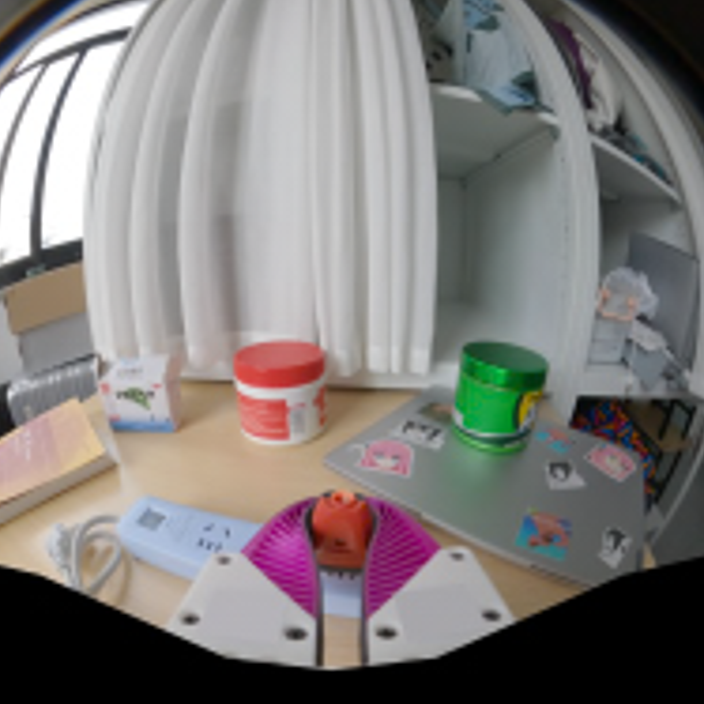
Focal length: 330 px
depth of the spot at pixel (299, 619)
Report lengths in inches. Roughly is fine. Its depth is about 2 in.
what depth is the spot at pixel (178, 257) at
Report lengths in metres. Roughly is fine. Somewhere near 0.34 m.
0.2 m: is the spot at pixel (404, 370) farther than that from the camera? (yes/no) Yes
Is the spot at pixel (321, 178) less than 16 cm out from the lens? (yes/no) No
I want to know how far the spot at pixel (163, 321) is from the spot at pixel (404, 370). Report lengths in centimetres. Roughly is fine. 32 cm
